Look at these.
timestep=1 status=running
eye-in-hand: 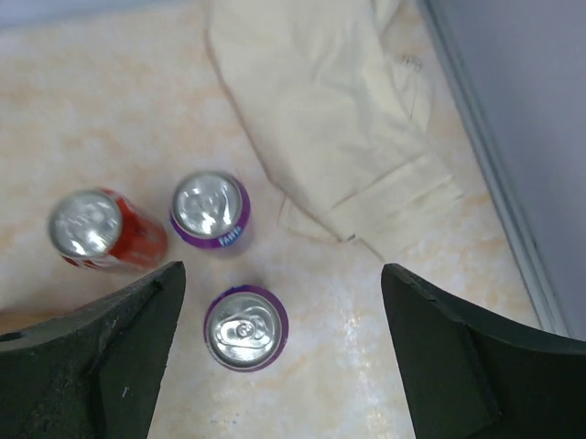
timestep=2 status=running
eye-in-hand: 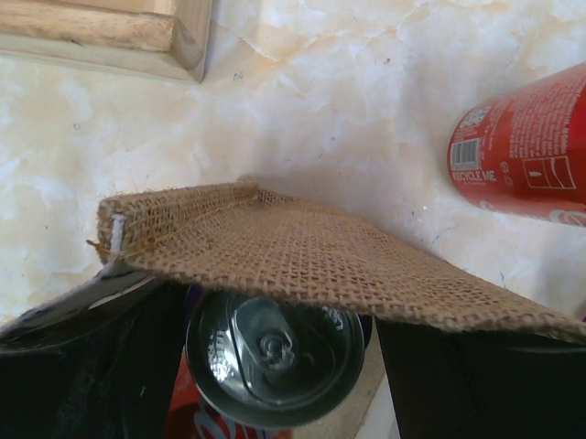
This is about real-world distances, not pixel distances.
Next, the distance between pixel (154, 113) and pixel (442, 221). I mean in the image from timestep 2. approx. 7.3 in
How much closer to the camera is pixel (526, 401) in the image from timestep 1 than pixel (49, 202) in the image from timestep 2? 6.2 in
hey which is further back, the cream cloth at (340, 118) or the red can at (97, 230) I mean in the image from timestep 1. the cream cloth
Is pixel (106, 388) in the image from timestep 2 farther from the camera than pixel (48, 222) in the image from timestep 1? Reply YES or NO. NO
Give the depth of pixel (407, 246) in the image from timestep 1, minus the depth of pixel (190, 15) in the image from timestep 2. 8.8 in
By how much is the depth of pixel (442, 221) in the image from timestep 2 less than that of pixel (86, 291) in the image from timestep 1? 5.8 in
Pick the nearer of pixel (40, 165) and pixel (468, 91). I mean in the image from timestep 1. pixel (40, 165)
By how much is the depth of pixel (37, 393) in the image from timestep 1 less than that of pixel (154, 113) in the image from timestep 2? 5.9 in
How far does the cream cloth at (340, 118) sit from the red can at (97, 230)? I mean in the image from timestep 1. approx. 9.8 in
